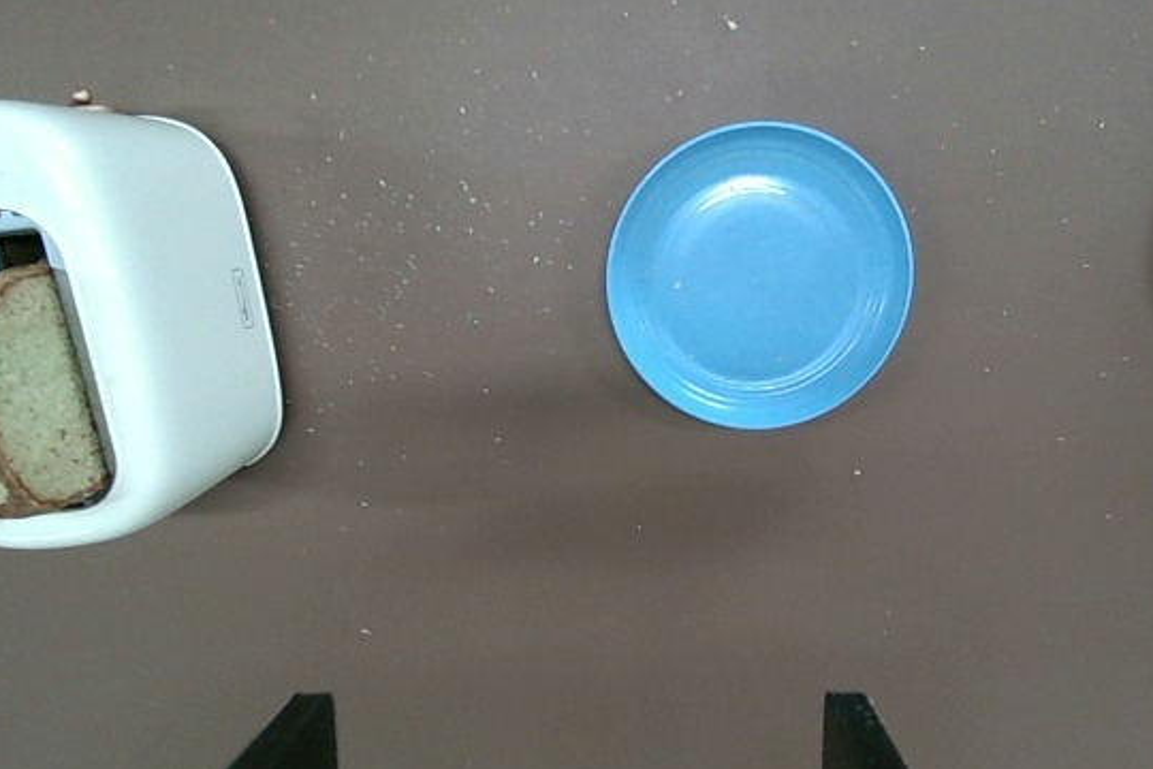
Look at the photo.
Query: how wide the blue plate is?
A. 20 cm B. 10 cm C. 40 cm D. 82 cm
Result: A
Query: Checking: how far is the bread from my camera right now?
A. 37 cm B. 55 cm
Result: A
Query: Where along the depth axis is the blue plate, counting from the camera?
A. 55 cm B. 33 cm C. 92 cm
Result: A
Query: Compute the norm of the vector from the bread at pixel (30, 411) to the blue plate at pixel (759, 274).
A. 64 cm B. 41 cm
Result: B
